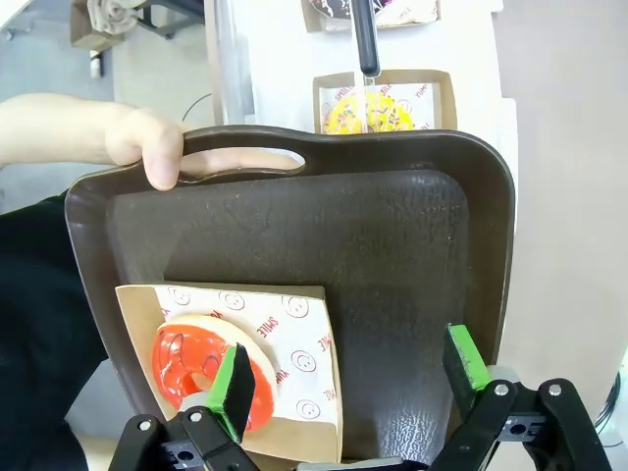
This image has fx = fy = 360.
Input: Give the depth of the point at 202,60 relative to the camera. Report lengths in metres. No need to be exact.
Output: 1.30 metres
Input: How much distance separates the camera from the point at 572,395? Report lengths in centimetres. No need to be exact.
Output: 8 centimetres
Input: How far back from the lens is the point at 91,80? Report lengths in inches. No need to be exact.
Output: 58 inches
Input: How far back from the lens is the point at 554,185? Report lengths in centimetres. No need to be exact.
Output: 34 centimetres
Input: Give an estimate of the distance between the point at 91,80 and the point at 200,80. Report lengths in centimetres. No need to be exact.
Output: 72 centimetres
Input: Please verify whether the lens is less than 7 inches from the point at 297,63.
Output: Nope
